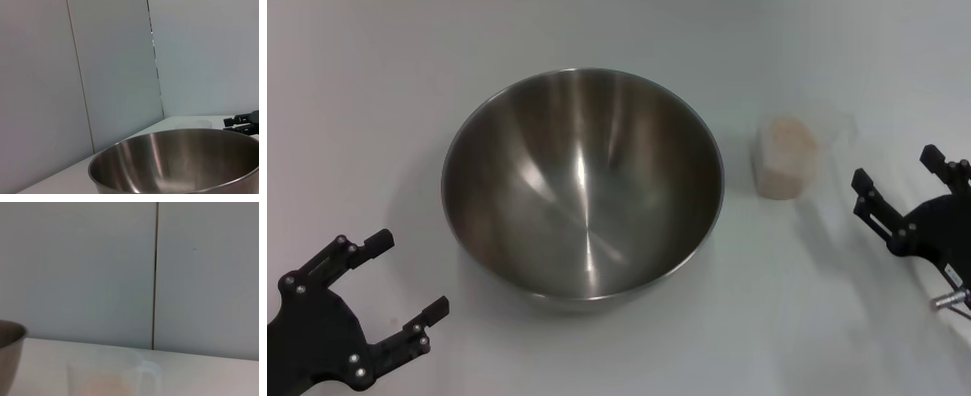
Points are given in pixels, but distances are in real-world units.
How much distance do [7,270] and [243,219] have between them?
54.6 cm

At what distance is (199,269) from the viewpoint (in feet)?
1.629

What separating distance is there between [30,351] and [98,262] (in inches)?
9.57

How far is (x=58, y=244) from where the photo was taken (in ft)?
1.854

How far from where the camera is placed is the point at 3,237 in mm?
606

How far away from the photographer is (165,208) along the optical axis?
488 mm

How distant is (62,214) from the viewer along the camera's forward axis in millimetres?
551

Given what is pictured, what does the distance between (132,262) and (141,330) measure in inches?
6.00

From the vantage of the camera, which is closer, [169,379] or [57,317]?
[169,379]

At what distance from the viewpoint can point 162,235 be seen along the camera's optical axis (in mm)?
500

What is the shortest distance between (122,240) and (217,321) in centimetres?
25.9

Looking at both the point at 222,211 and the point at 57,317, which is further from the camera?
the point at 57,317

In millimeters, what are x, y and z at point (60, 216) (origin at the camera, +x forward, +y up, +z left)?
(554, 186, 161)

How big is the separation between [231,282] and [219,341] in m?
0.125

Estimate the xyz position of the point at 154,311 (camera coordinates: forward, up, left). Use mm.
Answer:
(536, -27, -48)

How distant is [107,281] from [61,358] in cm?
18.9

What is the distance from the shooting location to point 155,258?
0.512 m

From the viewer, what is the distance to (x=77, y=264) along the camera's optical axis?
560mm

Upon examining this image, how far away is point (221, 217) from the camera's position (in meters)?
0.471

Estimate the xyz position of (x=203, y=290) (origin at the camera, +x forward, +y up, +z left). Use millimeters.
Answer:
(504, 18, -145)
